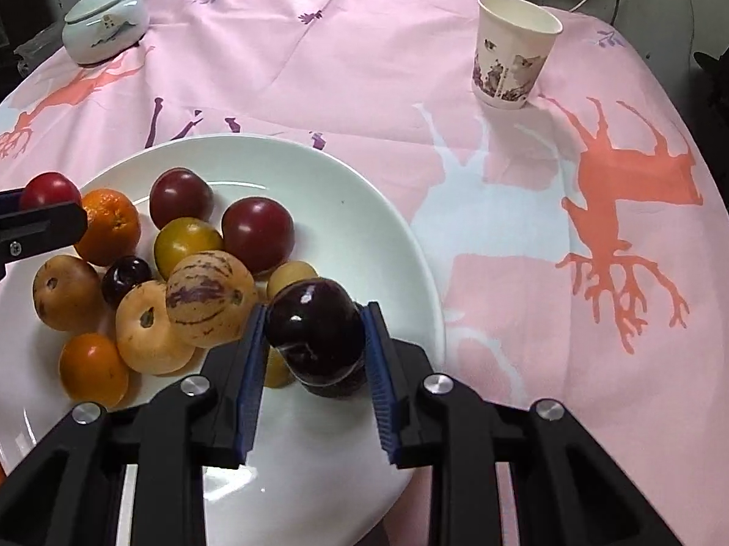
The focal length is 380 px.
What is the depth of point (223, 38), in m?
0.399
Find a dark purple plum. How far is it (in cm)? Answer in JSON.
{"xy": [316, 333], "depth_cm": 10.5}
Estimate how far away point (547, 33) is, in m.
0.212
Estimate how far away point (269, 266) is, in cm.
18.7
